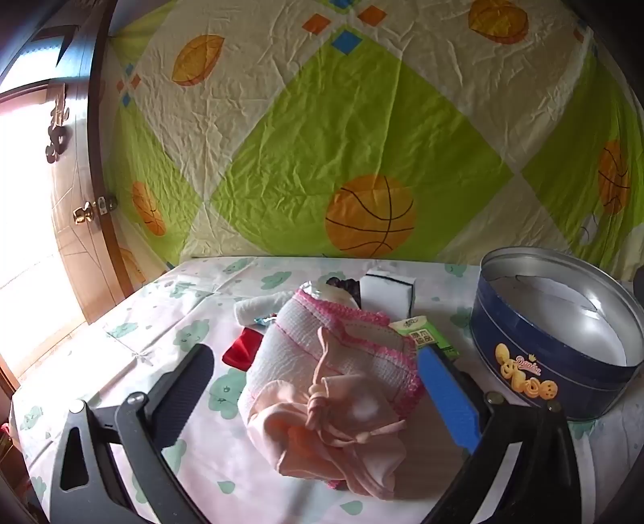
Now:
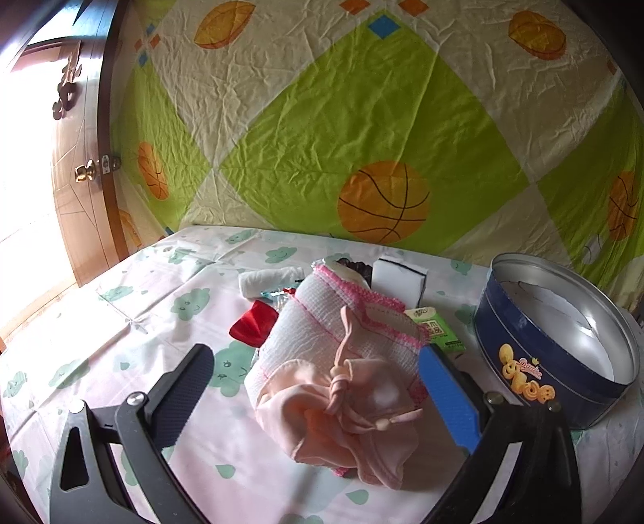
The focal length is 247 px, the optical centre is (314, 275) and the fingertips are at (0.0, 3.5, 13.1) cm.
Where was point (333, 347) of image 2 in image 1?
[312, 366]
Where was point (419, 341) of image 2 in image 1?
[402, 353]
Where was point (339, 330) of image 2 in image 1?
[318, 350]
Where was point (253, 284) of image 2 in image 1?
[247, 312]
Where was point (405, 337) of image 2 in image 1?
[386, 351]
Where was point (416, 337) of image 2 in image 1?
[399, 349]
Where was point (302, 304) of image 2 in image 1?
[282, 328]
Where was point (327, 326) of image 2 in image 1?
[305, 347]
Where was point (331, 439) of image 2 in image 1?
[315, 453]
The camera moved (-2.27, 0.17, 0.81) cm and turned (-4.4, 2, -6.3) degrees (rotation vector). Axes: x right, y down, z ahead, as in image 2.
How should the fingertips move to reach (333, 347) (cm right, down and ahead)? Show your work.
Same point in image 1: (312, 366)
Lens distortion: small
Corrected for the turn = (312, 366) rotated by (4.4, -2, 6.3) degrees = (295, 344)
Disparity in x = 295 − 333 = -38 px
Pixels from centre = 295 − 314 = -19 px
Depth = (focal length × move right − pixels from centre × move ahead) / disparity = (247 × (-2.27) − (-19) × 0.81) / (-38) = (-560.69 − (-15.39)) / (-38) = -545.3 / (-38) = 14.3 cm
Right of the camera = (x − centre x) × depth / focal length = (333 − 314) × 14.3 / 247 = 1.1 cm
Down from the camera = (y − centre y) × depth / focal length = (347 − 275) × 14.3 / 247 = 4.2 cm
From the fingertips = (right, down, depth) − fingertips = (1.1, 4.2, 14.3) − (0.0, 3.5, 13.1) = (1.1, 0.7, 1.2) cm
Would the fingertips close on that exact spot? maybe
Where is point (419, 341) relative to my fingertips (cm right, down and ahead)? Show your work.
Same point in image 1: (402, 353)
Lens distortion: too large to triangulate
Depth by eye ≈ 15.0 cm
Right of the camera ≈ 7.0 cm
Down from the camera ≈ 4.4 cm
From the fingertips = (right, down, depth) − fingertips = (7.0, 4.4, 15.0) − (0.0, 3.5, 13.1) = (7.0, 0.9, 1.9) cm
Would the fingertips close on that exact spot? no
